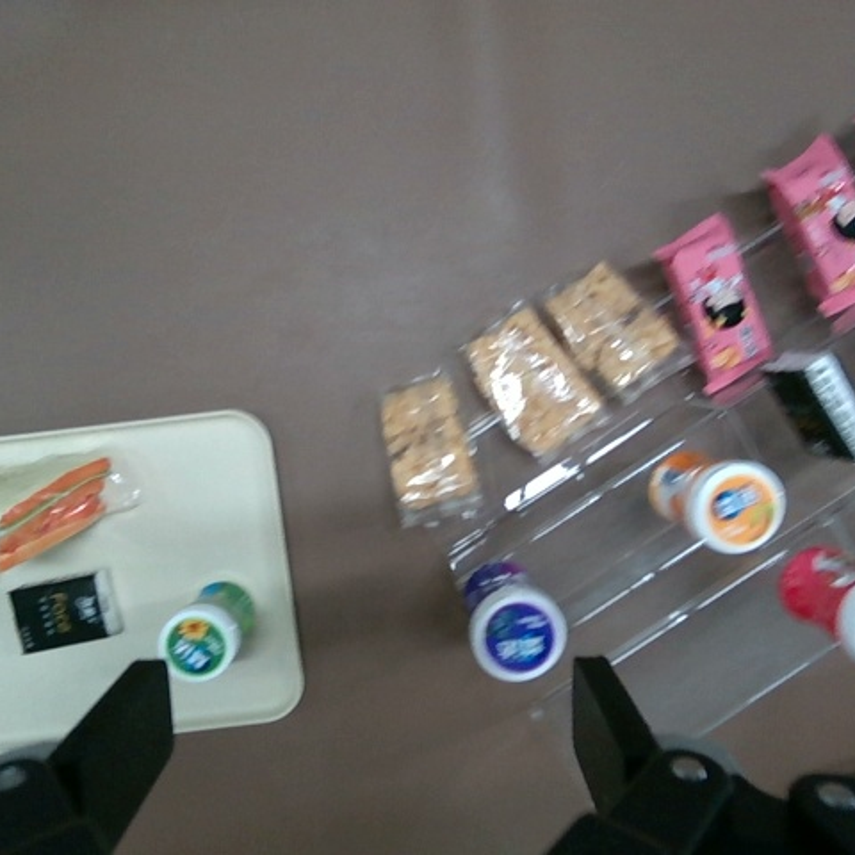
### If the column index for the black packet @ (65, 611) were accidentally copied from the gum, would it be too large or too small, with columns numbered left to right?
too large

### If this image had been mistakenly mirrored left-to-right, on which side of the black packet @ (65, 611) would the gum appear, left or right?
left

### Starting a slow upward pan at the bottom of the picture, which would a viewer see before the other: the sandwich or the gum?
the gum

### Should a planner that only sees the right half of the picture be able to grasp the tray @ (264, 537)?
no

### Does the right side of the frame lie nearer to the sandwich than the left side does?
no

